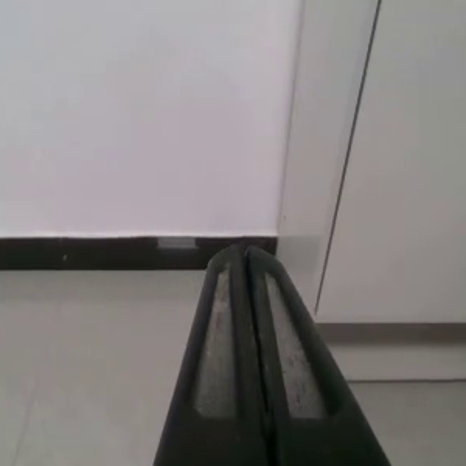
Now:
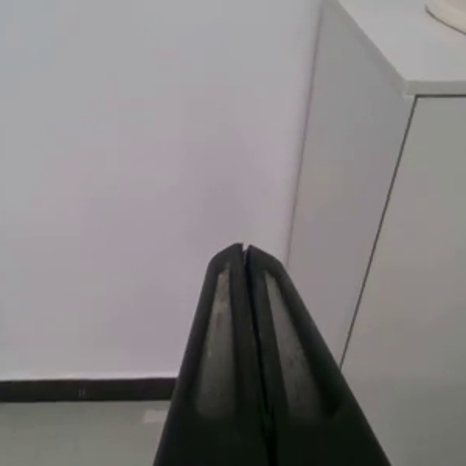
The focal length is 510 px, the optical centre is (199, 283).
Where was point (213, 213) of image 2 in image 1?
[208, 0]
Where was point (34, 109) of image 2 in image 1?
out of view
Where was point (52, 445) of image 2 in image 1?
[30, 307]
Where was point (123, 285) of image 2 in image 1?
[109, 102]
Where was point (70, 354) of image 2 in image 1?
[52, 204]
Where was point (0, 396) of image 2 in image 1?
out of view
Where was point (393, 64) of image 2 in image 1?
out of view
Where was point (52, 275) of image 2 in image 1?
[30, 88]
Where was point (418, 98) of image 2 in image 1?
out of view
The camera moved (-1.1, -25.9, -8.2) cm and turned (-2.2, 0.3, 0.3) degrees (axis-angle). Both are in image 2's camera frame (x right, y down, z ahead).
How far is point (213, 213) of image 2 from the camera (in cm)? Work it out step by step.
Same point in image 1: (208, 0)
Lens distortion: small
With the camera's turn undone = (208, 0) rotated by (2.2, -0.3, -0.3) degrees = (204, -26)
Shift in y = -26 - 213 = -239 px
Pixels from centre = -26 - 283 = -309 px
Depth = (focal length * move down - pixels from centre * move ahead) / shift = (510 * (-25.9) - (-309) * (-8.2)) / (-239) = (-13209 - 2533.8) / (-239) = -15742.8 / (-239) = 65.9 cm
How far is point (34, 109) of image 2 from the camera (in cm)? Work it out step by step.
Same point in image 1: out of view, so can't triangulate
Depth by eye ≈ 55.6 cm
